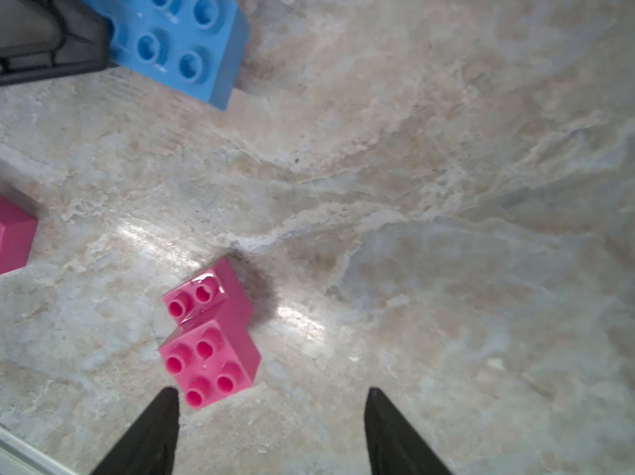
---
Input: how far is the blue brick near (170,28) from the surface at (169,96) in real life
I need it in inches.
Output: 1.8 inches.
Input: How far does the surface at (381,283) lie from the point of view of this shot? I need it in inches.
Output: 6.0 inches.
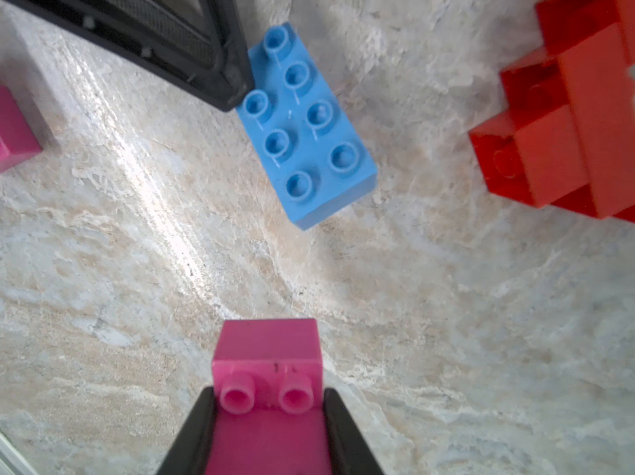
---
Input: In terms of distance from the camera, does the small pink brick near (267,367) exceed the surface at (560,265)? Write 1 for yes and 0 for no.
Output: 0
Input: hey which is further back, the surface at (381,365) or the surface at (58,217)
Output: The surface at (381,365).
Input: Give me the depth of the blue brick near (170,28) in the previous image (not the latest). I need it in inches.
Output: 3.8 inches.
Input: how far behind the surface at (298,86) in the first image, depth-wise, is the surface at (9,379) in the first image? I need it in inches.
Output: 1.6 inches.
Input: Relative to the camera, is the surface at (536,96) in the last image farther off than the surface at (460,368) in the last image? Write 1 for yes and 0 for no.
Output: 0
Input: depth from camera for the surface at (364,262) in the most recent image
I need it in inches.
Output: 6.6 inches.
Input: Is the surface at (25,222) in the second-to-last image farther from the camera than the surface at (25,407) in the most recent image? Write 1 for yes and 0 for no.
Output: 0
